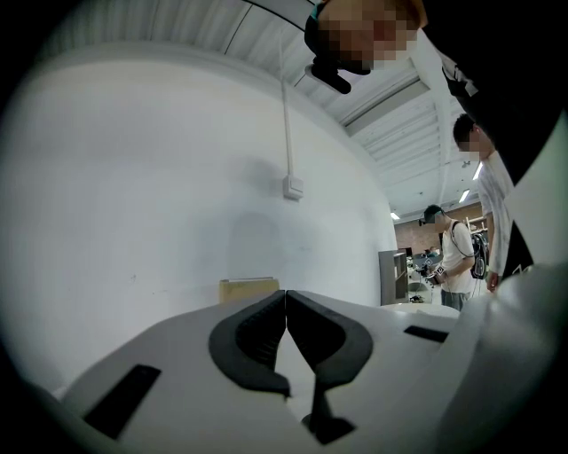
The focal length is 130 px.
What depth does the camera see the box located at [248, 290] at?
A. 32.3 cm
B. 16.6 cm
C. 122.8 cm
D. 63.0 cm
A
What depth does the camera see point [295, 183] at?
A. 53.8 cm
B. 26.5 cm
A
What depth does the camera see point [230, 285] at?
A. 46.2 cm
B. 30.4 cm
B
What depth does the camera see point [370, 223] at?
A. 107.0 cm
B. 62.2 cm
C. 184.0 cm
A
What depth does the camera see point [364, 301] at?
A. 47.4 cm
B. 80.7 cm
B
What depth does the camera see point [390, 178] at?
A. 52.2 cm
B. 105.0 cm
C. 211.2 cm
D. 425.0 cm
C
